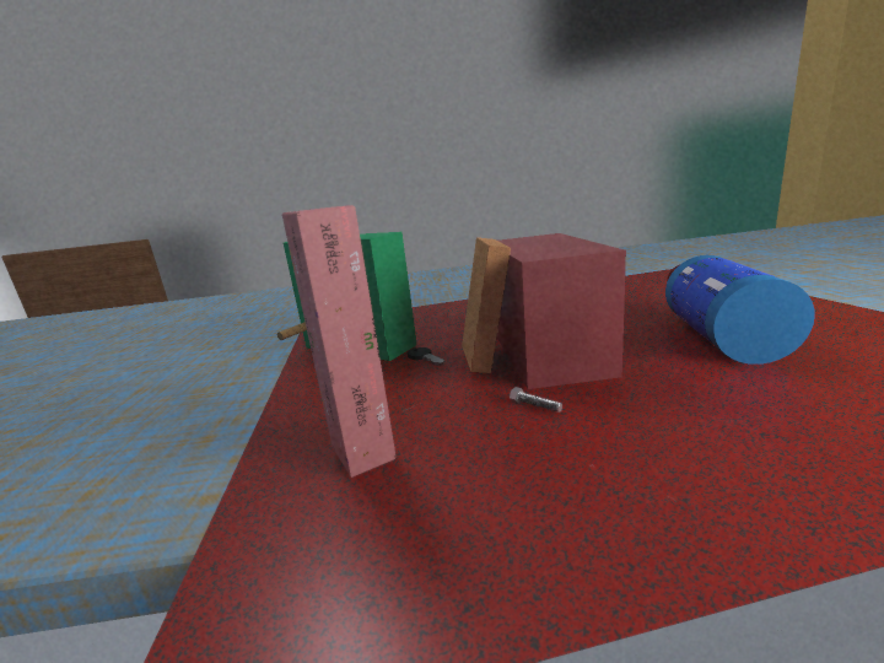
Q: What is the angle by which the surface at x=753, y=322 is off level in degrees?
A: 90 degrees
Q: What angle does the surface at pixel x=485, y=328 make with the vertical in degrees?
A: 0 degrees
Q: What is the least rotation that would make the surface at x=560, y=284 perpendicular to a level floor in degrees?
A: 0 degrees
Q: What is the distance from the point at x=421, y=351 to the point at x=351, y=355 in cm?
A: 17.7 cm
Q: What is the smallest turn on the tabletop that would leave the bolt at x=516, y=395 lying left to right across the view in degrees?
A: 43 degrees
